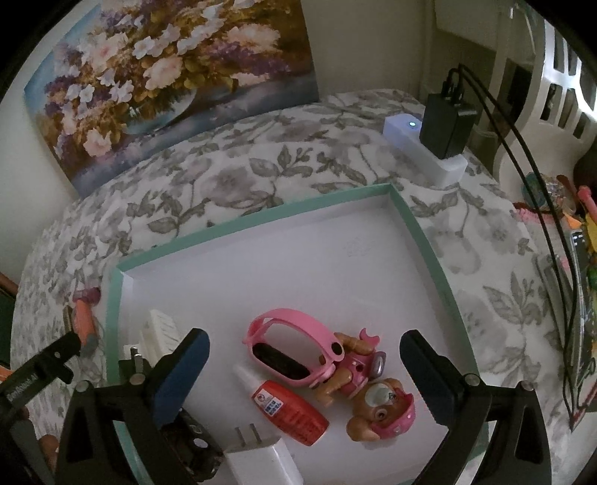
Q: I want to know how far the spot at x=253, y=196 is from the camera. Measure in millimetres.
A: About 238 millimetres.
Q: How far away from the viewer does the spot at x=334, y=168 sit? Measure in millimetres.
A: It's roughly 242 millimetres from the lens.
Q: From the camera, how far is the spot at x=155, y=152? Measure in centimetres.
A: It's 33.9 centimetres away.
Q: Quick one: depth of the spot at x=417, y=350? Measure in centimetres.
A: Looks like 8.3 centimetres.
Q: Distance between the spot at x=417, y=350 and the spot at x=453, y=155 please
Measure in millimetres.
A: 224 millimetres
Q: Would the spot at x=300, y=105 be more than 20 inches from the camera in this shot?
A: no
